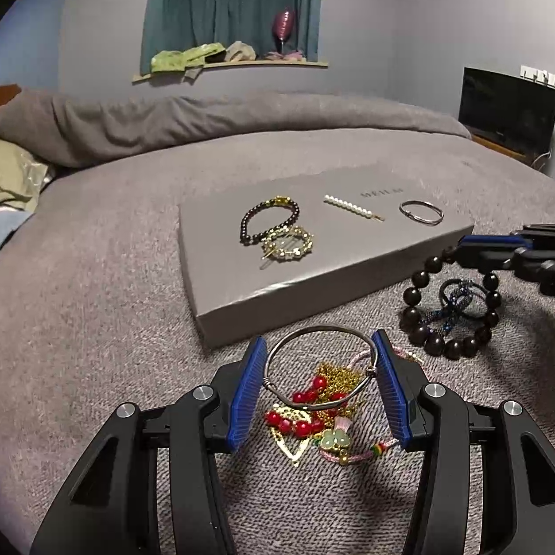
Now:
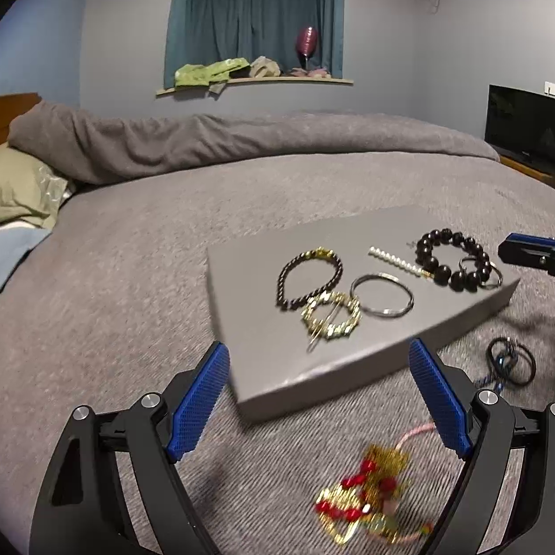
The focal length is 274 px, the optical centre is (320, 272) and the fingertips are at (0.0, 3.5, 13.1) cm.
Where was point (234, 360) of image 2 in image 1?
[197, 285]
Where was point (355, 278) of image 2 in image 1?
[310, 220]
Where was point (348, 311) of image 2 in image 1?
[303, 241]
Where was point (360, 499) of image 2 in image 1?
[312, 416]
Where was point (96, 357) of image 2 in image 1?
[76, 306]
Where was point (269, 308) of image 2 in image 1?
[234, 244]
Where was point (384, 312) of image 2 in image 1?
[335, 242]
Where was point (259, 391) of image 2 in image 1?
[216, 307]
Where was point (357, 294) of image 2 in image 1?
[311, 229]
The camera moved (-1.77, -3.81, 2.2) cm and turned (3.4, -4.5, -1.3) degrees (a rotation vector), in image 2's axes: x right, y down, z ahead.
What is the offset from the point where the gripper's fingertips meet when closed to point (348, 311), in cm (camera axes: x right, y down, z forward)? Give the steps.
Same point in image 1: (303, 241)
Lens distortion: small
With the camera's turn undone = (303, 241) rotated by (-3.4, 4.5, 1.3) degrees = (325, 257)
Shift in y = 257 − 311 = -54 px
Pixels from centre = 257 − 272 = -15 px
Depth = (focal length × move down − pixels from centre × move ahead) / shift = (274 × (-3.81) − (-15) × 2.2) / (-54) = (-1043.94 − (-33)) / (-54) = -1010.94 / (-54) = 18.7 cm
Right of the camera = (x − centre x) × depth / focal length = (348 − 320) × 18.7 / 274 = 1.9 cm
Down from the camera = (y − centre y) × depth / focal length = (311 − 272) × 18.7 / 274 = 2.7 cm
Offset = (right, down, depth) − fingertips = (1.9, 2.7, 18.7) − (0.0, 3.5, 13.1) = (1.9, -0.8, 5.6) cm
Between the fingers? no
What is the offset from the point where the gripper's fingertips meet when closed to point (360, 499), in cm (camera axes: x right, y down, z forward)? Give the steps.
Same point in image 1: (312, 416)
Lens distortion: too large to triangulate
Depth by eye ≈ 11.2 cm
Right of the camera ≈ 2.3 cm
Down from the camera ≈ 12.6 cm
Offset = (right, down, depth) − fingertips = (2.3, 12.6, 11.2) − (0.0, 3.5, 13.1) = (2.3, 9.1, -1.9) cm
Between the fingers? no
